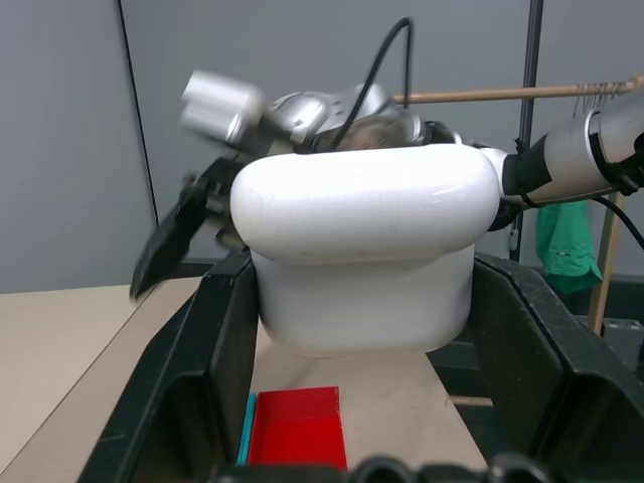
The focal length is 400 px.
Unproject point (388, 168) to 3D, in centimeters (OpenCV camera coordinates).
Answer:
(1.2, -1.4, 7.4)

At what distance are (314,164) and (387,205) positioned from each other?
1.6 centimetres

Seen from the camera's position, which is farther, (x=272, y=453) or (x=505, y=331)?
(x=272, y=453)

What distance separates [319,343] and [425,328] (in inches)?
0.95

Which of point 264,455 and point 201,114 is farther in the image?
point 264,455

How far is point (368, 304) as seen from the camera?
0.088 metres

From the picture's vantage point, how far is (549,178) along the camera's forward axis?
1.050 feet

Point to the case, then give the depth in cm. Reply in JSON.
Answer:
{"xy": [363, 252], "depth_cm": 7.7}

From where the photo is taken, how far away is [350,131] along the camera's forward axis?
0.238 meters

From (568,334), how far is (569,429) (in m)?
0.015

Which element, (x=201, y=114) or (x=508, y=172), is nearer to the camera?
(x=201, y=114)

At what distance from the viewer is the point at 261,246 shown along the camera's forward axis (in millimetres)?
76

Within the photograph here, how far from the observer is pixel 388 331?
0.294ft

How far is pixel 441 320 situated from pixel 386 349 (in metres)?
0.014

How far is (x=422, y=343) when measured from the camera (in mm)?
90

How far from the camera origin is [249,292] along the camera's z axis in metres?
0.086

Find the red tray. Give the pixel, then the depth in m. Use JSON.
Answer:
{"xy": [296, 429], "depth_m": 0.333}

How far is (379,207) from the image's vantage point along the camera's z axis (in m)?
0.073

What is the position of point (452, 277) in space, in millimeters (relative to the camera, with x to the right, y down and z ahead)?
(27, 7, 85)
